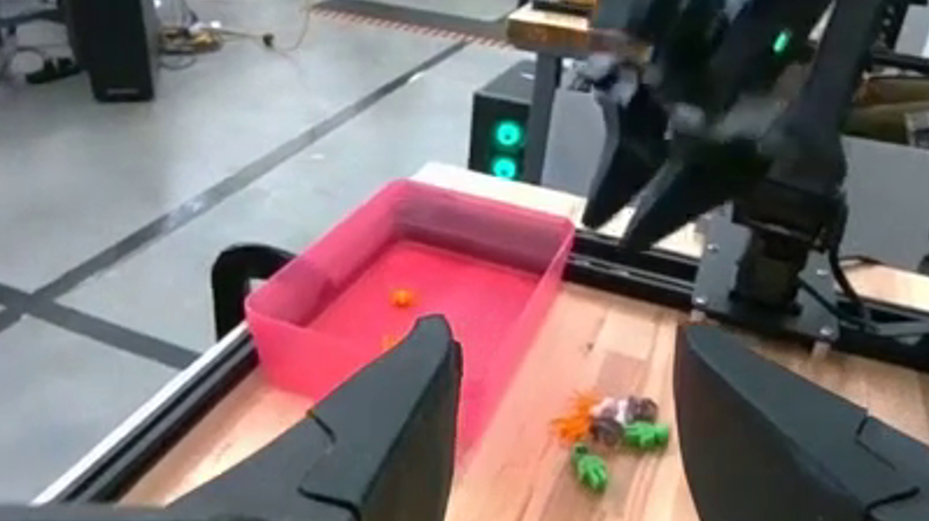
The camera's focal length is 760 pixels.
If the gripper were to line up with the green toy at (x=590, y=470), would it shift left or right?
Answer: Right.
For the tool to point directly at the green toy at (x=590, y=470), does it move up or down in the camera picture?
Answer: Down.
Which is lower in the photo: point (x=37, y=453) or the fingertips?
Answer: Point (x=37, y=453).
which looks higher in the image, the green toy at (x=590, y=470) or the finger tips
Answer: The finger tips.
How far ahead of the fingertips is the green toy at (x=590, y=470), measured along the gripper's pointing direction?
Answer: 31.9 cm.
